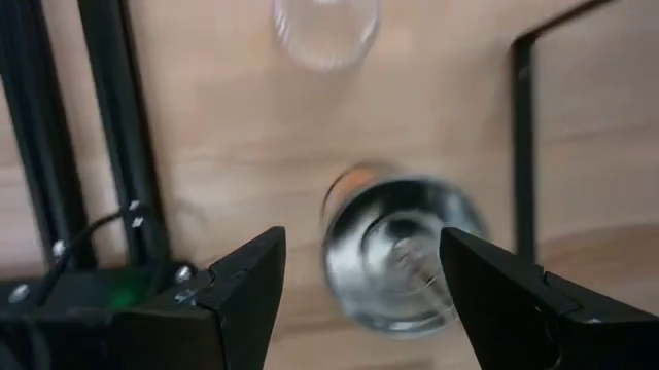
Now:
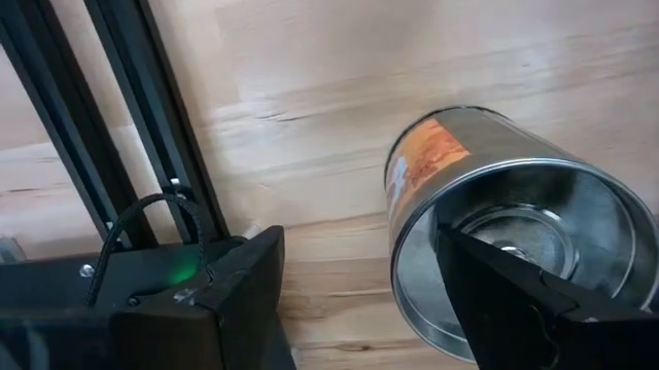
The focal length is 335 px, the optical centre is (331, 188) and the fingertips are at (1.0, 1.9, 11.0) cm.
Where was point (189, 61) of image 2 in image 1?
[165, 113]
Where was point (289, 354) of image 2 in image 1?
out of view
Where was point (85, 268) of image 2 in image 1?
[17, 293]
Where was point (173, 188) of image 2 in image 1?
[133, 211]
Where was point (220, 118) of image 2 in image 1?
[184, 159]
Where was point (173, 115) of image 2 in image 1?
[144, 151]
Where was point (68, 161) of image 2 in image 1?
[33, 184]
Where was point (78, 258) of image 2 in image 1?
[13, 281]
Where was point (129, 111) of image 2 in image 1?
[105, 143]
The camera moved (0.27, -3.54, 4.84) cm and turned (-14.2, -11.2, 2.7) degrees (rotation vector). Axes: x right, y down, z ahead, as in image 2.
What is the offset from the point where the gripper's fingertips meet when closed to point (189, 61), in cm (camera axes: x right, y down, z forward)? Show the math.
In image 1: (165, 113)
Lens distortion: small
Without the rotation = (165, 113) rotated by (14.2, 11.2, -2.7) degrees = (225, 35)
Shift in x = 225 - 189 = 36 px
Pixels from centre = 225 - 331 = -106 px
Depth = (focal length * move right - pixels from centre * move ahead) / shift = (335 * 0.27 - (-106) * 4.84) / 36 = (90.45 - (-513.04)) / 36 = 603.49 / 36 = 16.8 cm
Right of the camera: about -7.2 cm
Down from the camera: about -6.5 cm
Offset = (right, down, depth) - fingertips = (-7.2, -6.5, 16.8) - (1.0, 1.9, 11.0) = (-8.2, -8.4, 5.8) cm
Between the fingers? no
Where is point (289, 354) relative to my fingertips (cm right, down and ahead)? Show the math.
In image 1: out of view, so can't triangulate
Depth: about 23.4 cm
Right of the camera = (x - centre x) * depth / focal length = (289 - 331) * 23.4 / 335 = -2.9 cm
Down from the camera = (y - centre y) * depth / focal length = (354 - 188) * 23.4 / 335 = 11.6 cm
Offset = (right, down, depth) - fingertips = (-2.9, 11.6, 23.4) - (1.0, 1.9, 11.0) = (-3.9, 9.7, 12.4) cm
Between the fingers? no
